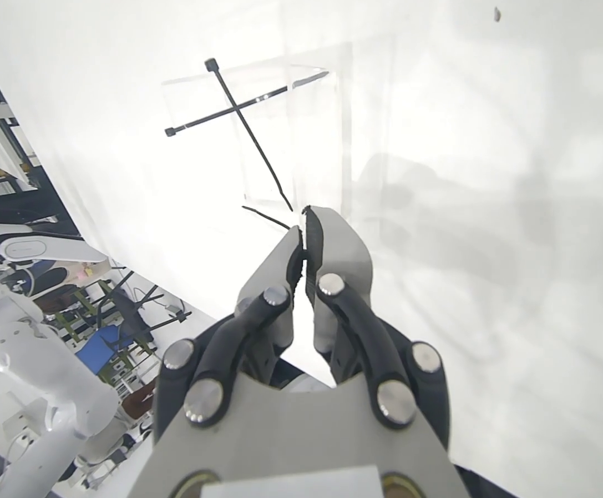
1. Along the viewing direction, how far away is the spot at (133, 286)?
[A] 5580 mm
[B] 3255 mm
[B]
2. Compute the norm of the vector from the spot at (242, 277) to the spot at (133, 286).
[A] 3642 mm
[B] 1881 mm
[A]
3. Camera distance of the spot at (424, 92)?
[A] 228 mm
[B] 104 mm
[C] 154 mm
[B]
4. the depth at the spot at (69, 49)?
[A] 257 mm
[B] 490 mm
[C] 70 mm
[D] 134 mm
[A]
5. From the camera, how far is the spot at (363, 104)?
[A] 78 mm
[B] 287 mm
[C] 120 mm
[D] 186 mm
[C]
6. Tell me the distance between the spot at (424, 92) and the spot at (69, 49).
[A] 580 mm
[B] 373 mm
[B]
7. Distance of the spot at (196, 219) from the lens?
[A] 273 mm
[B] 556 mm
[A]
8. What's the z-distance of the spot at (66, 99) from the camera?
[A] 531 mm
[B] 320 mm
[B]
